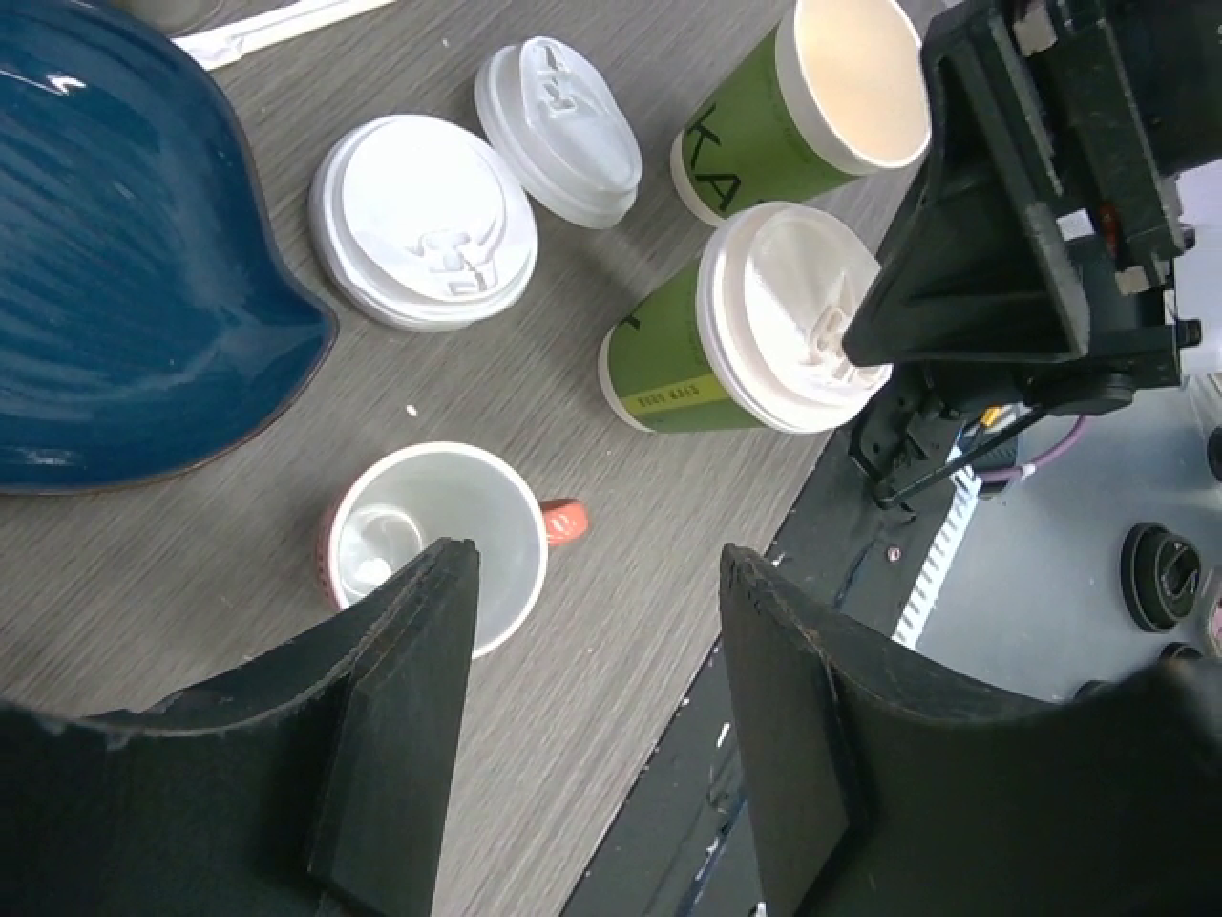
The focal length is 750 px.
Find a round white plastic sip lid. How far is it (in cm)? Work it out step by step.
Pixel: (422, 218)
Endpoints: (371, 122), (471, 322)
Size in the image = sqrt((471 - 371)**2 + (322 - 122)**2) = 224 px
Physical size ~ 8.5 cm
Depth = focal length * physical size / size in the image = 750 * 8.5 / 224 = 28.5 cm
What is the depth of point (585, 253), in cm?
36.9
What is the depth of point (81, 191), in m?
0.25
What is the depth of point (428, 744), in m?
0.11
